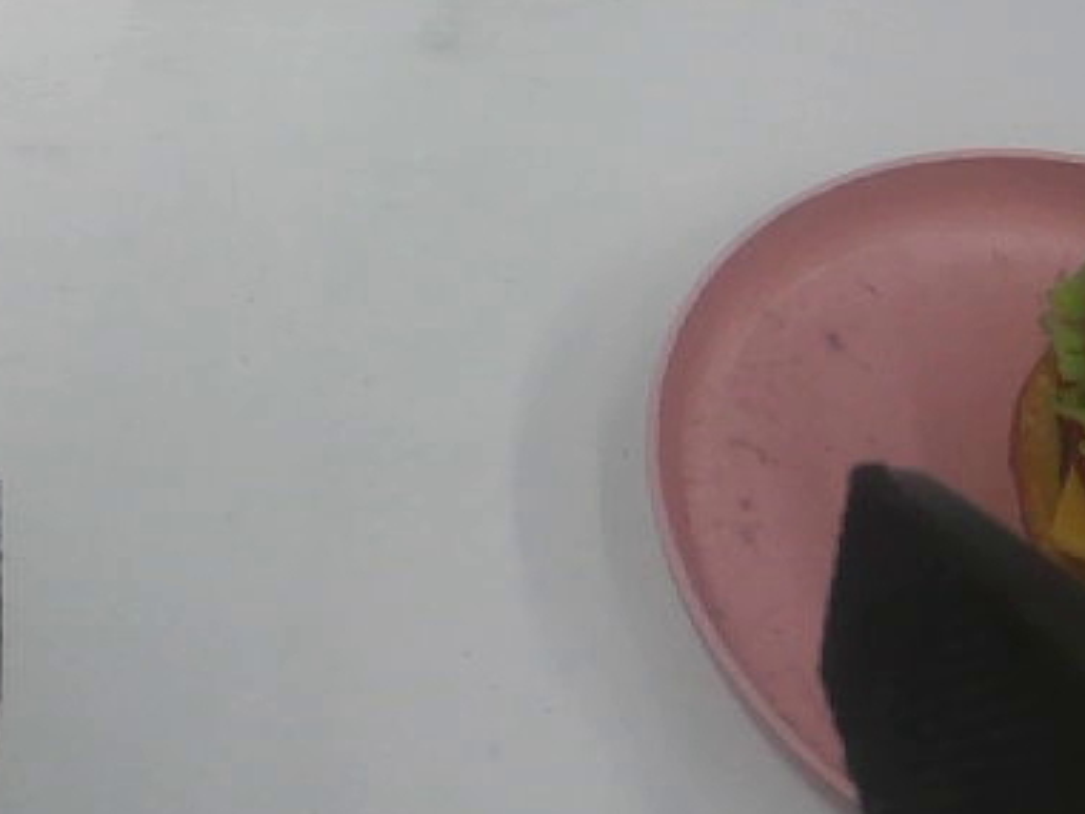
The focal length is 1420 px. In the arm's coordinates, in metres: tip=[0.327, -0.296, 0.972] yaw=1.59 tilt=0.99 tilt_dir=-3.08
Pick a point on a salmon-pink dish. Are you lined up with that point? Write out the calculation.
Salmon-pink dish: pixel (843, 378)
Spot straight below the gripper: below the image
Gap right in the image ~ 0.112 m
Gap up in the image ~ 0.148 m
Image right, in the arm's axes = (cos(yaw), sin(yaw)) = (cos(1.59), sin(1.59)) = (-0.019, 1.000)
Image up, in the arm's axes = (-sin(yaw), cos(yaw)) = (-1.000, -0.019)
Move = gap right * image right + gap up * image up = 0.112 * (-0.019, 1.000) + 0.148 * (-1.000, -0.019) = (-0.150, 0.109) m
New position = tip + move = (0.327, -0.296) + (-0.150, 0.109) = (0.177, -0.187) m
Length of the move = sqrt((-0.150)**2 + 0.109**2) = 0.185 m
Lined up (within 0.02 m)? 0.185 >= 0.02, so no
